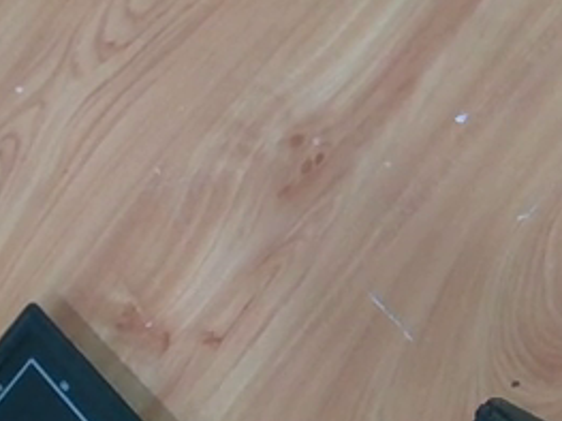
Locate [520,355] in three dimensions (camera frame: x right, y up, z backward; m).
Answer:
(0.076, -0.047, -0.300)

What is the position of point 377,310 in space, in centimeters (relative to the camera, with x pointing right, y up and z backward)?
(3.2, -3.5, -31.8)

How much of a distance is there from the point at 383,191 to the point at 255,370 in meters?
0.078

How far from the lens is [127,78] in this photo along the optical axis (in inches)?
14.59

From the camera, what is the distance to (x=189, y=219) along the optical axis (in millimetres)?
349

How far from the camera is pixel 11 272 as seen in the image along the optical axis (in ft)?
1.215

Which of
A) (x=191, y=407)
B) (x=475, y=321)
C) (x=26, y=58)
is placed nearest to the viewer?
(x=475, y=321)

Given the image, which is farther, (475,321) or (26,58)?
(26,58)

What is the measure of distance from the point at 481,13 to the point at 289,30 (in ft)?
0.226

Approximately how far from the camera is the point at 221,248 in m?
0.342

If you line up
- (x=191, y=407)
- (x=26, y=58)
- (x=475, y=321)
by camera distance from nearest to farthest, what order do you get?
(x=475, y=321)
(x=191, y=407)
(x=26, y=58)

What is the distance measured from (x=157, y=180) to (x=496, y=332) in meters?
0.139

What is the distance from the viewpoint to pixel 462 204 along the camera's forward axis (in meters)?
0.316

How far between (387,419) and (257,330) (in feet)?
0.185

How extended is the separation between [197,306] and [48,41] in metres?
0.134

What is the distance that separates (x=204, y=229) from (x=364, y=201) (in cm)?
6.1

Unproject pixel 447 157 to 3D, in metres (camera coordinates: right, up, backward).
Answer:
(0.055, 0.017, -0.322)

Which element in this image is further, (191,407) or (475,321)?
(191,407)

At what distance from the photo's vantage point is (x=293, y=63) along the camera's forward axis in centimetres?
34.8

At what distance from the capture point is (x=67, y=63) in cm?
38.2

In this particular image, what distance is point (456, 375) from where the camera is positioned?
305mm

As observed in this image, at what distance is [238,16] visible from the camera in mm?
359
